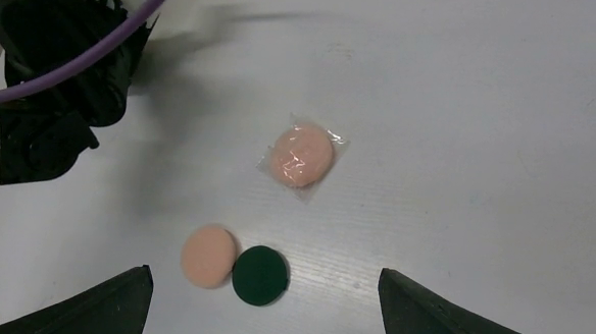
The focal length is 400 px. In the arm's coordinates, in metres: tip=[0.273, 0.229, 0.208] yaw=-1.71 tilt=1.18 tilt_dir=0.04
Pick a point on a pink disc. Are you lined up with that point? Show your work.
Pink disc: pixel (302, 154)
Where the gripper would land, going straight down: (370, 311)
Offset right in the image ≈ -0.050 m
Offset up in the image ≈ 0.138 m
Image right, in the arm's axes = (cos(yaw), sin(yaw)) = (cos(-1.71), sin(-1.71)) = (-0.139, -0.990)
Image up, in the arm's axes = (-sin(yaw), cos(yaw)) = (0.990, -0.139)
Move = offset right × image right + offset up × image up = -0.050 × (-0.139, -0.990) + 0.138 × (0.990, -0.139) = (0.144, 0.030) m
Target = tip + move = (0.273, 0.229) + (0.144, 0.030) = (0.417, 0.259) m
Length of the move = √(0.144² + 0.030²) = 0.147 m
Lined up (within 0.02 m)? 0.147 ≥ 0.02, so no
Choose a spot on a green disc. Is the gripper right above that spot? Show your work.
Green disc: pixel (261, 278)
Where the gripper would land, going straight down: (370, 311)
Offset right in the image ≈ -0.090 m
Offset up in the image ≈ 0.030 m
Image right, in the arm's axes = (cos(yaw), sin(yaw)) = (cos(-1.71), sin(-1.71)) = (-0.139, -0.990)
Image up, in the arm's axes = (-sin(yaw), cos(yaw)) = (0.990, -0.139)
Move = offset right × image right + offset up × image up = -0.090 × (-0.139, -0.990) + 0.030 × (0.990, -0.139) = (0.042, 0.085) m
Target = tip + move = (0.273, 0.229) + (0.042, 0.085) = (0.315, 0.314) m
Length of the move = √(0.042² + 0.085²) = 0.095 m
Lined up (within 0.02 m)? 0.095 ≥ 0.02, so no
